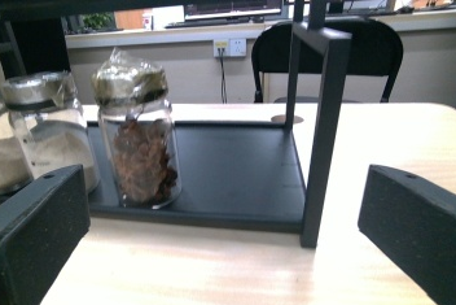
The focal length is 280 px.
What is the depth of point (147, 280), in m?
0.219
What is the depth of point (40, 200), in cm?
7.0
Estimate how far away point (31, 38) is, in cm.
137.4
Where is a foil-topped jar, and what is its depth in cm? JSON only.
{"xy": [128, 79], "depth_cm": 22.6}
